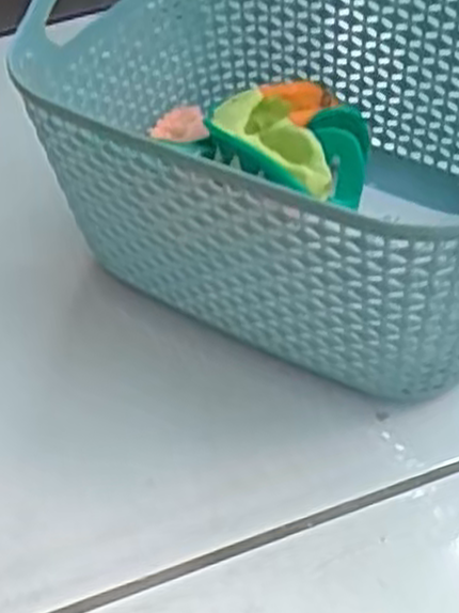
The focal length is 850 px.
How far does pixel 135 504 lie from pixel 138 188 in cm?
9.2

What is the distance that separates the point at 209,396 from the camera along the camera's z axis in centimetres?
27.1

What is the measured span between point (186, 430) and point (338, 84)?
0.15m

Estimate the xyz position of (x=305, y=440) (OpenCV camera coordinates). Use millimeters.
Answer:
(23, 41, 258)

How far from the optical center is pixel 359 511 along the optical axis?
9.51 inches

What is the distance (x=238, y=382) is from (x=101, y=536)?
2.56 inches

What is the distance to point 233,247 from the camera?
0.24 metres

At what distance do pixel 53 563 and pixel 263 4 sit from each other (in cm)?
20.7

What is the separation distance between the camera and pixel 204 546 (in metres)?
0.24

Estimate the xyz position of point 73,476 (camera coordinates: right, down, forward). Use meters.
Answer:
(-0.048, 0.052, 0.259)

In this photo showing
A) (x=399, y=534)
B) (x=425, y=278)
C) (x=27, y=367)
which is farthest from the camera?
(x=27, y=367)

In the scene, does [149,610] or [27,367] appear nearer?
[149,610]

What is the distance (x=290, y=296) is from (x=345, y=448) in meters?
0.05

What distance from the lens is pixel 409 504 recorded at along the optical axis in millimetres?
240

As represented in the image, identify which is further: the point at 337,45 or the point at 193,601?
the point at 337,45

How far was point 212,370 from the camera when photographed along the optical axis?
0.28 m

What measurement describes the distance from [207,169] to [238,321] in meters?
0.07

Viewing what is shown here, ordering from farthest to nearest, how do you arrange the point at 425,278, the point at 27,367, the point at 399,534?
the point at 27,367 → the point at 399,534 → the point at 425,278

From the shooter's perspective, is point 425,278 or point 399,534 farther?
point 399,534

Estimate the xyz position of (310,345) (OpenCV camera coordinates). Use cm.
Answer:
(2.4, 1.2, 25.5)

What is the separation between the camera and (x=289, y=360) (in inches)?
10.58

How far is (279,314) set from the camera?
25.0 centimetres

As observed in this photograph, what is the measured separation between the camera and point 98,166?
0.25 metres
